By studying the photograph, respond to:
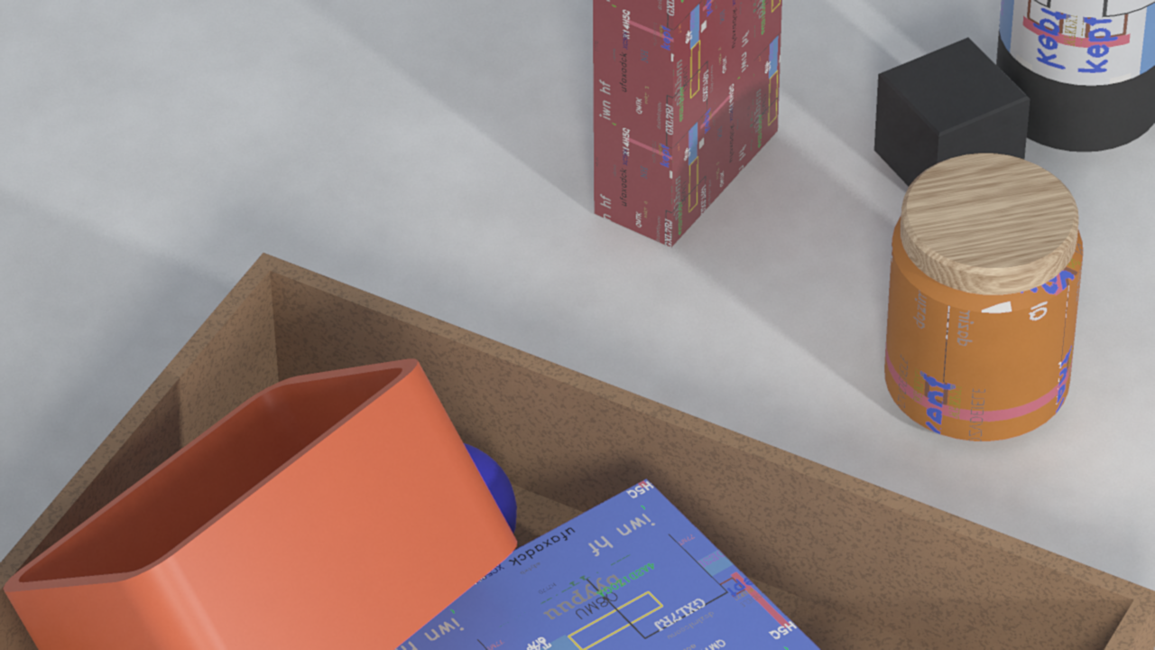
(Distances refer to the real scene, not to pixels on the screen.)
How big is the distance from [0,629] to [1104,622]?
42.5cm

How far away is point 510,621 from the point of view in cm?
166.9

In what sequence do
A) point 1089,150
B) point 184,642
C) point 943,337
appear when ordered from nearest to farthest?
point 184,642, point 943,337, point 1089,150

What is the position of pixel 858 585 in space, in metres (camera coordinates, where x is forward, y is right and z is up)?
(1.753, 0.112, -0.103)

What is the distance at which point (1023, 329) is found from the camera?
178.9 cm

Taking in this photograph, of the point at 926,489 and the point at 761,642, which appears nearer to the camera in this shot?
the point at 761,642

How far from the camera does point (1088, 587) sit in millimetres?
1686

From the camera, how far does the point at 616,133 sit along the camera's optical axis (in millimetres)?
1897

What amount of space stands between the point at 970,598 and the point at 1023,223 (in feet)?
0.535

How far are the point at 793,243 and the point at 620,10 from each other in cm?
14.6

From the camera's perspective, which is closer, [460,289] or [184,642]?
[184,642]

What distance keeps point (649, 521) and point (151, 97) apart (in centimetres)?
40.8

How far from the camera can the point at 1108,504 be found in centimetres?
181.5

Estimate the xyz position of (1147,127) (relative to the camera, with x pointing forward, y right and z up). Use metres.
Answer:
(1.974, 0.255, 0.088)

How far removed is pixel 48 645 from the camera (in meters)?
1.626

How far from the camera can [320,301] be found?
1.805 m

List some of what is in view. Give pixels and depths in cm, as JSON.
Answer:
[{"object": "bin", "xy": [289, 541], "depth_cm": 158.9}, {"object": "block", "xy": [947, 110], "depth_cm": 191.6}]

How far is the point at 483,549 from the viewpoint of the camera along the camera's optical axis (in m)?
1.641
